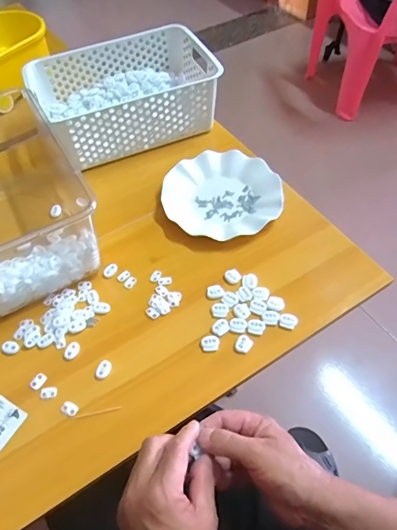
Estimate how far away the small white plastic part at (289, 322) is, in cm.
50.5
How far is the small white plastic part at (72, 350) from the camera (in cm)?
50.1
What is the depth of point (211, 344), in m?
0.495
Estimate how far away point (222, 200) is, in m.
0.612
